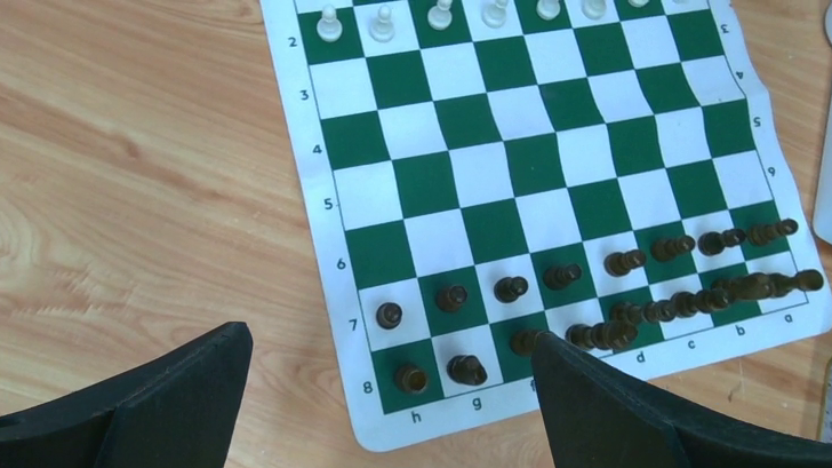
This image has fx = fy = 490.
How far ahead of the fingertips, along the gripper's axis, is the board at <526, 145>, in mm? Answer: Approximately 193 millimetres.
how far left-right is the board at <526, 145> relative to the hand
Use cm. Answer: Right 8.5 centimetres.
